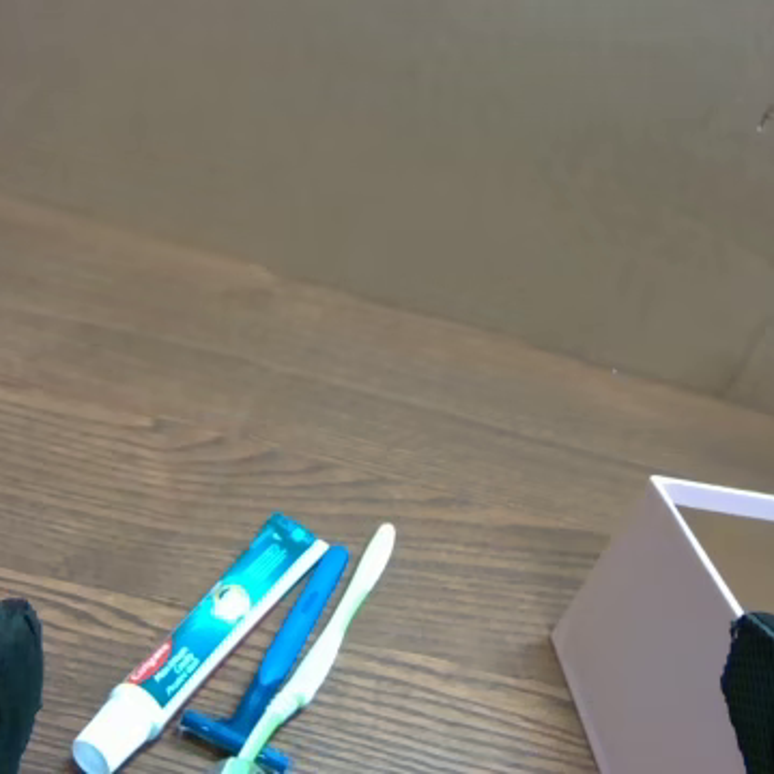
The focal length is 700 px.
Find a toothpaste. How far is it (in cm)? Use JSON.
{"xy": [284, 551], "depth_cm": 31.7}
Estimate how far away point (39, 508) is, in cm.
31.0
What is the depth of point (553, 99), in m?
0.527
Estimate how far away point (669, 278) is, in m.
0.600
